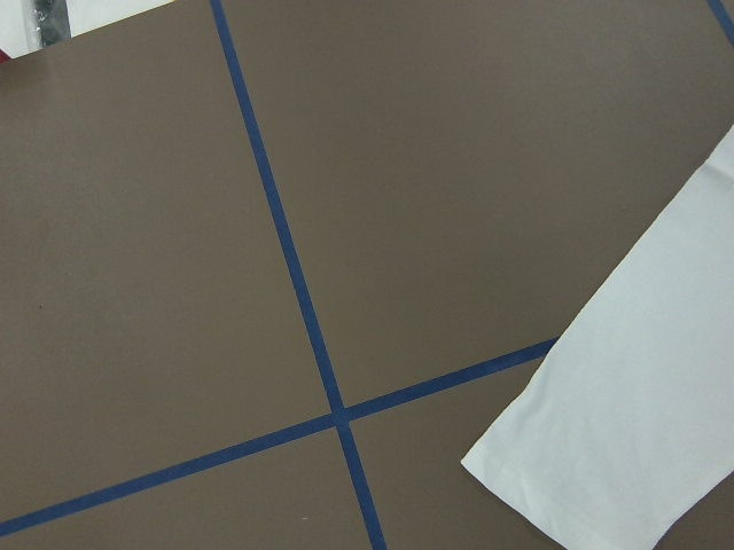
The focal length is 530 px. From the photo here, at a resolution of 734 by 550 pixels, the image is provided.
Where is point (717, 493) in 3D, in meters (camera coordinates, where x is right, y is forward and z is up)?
(0.240, 0.364, -0.148)

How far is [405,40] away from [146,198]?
0.259 meters

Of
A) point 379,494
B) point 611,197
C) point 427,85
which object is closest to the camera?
point 379,494

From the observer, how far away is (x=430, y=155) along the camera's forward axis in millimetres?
435

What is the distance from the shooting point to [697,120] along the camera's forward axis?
42.2 cm

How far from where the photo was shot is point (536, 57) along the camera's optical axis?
445 mm

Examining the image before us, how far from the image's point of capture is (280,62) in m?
0.465

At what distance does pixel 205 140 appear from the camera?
45.5 cm

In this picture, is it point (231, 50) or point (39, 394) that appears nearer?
point (39, 394)

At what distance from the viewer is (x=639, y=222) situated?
0.409 m

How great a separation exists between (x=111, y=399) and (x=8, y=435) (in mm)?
87

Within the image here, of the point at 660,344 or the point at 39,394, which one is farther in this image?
the point at 39,394

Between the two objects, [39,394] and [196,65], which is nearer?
[39,394]

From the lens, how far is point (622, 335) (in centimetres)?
39.1

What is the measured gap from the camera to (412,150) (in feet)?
1.434

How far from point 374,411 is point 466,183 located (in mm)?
192

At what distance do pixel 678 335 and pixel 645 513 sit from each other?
0.128m

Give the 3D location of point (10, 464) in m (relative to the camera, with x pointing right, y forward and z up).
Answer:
(-0.275, 0.409, -0.144)

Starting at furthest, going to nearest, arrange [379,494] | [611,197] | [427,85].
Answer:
1. [427,85]
2. [611,197]
3. [379,494]

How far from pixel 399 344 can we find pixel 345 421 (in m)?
0.070

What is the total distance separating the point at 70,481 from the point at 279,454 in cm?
16.2

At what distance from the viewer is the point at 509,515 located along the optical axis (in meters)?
0.372

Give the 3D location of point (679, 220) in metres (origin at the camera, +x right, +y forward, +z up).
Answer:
(0.237, 0.405, 0.044)
